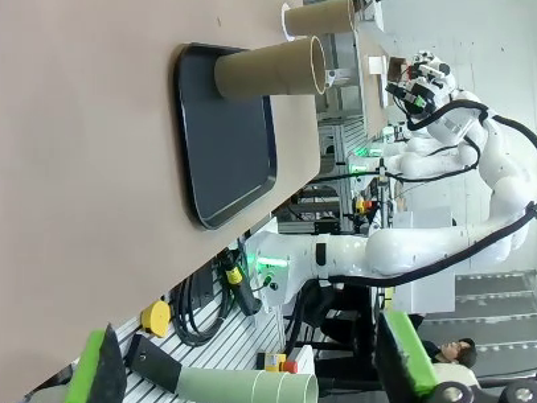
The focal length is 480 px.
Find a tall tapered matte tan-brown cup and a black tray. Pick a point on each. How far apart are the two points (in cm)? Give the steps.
Tall tapered matte tan-brown cup: at (291, 66), depth ≈ 66.6 cm
Black tray: at (226, 139), depth ≈ 75.6 cm
Gap in the image plane ≈ 13.8 cm
Depth gap = 75.6 - 66.6 = 9.0 cm
Total distance = sqrt(gap in the image plane^2 + depth gap^2) = sqrt(13.8^2 + 9.0^2) = 16.5 cm
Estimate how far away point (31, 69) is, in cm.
38.7
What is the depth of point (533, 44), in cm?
497.3
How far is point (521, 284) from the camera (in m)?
5.410
